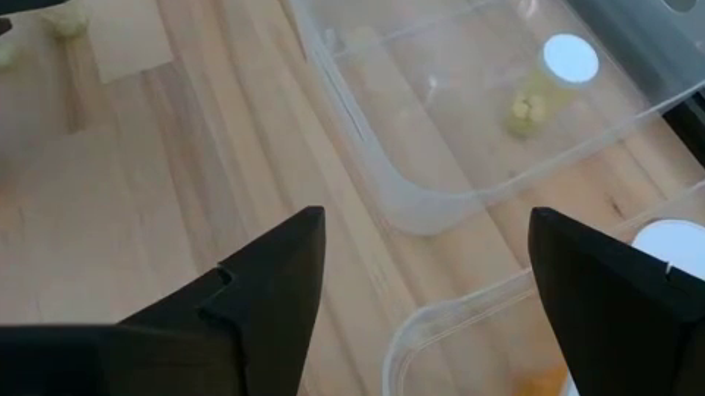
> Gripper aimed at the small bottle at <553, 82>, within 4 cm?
Nope.
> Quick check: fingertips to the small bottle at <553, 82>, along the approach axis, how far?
123 mm.
